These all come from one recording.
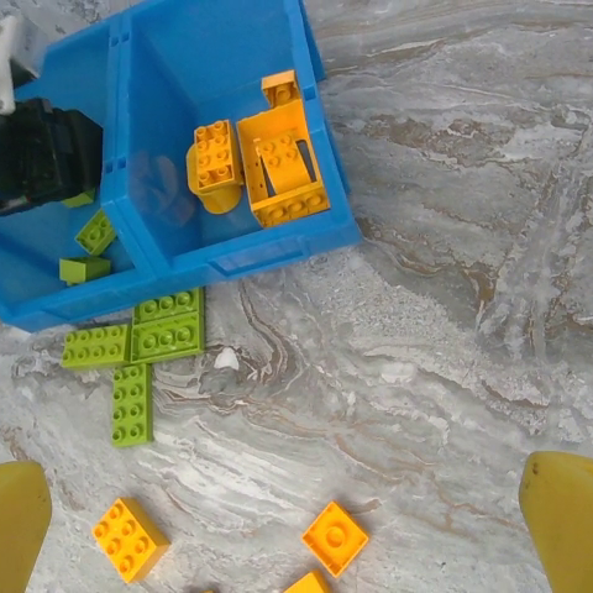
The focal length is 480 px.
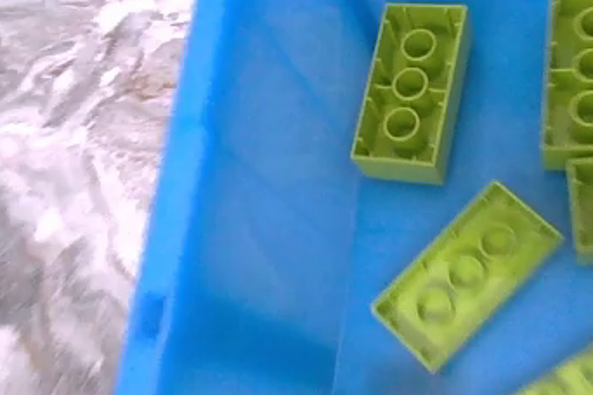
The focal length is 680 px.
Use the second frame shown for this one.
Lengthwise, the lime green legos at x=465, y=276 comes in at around 64 mm.
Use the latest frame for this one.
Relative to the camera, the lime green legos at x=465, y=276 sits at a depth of 237 mm.
